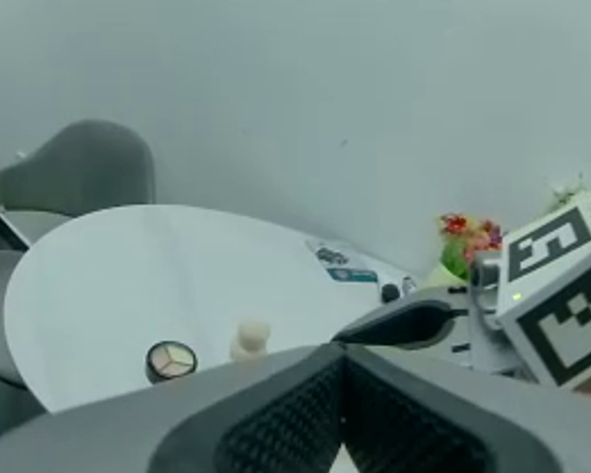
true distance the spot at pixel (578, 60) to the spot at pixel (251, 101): 28.9 inches
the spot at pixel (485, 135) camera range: 23.9 inches
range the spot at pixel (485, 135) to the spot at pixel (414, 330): 21.0 inches
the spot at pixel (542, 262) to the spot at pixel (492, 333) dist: 2.1 inches
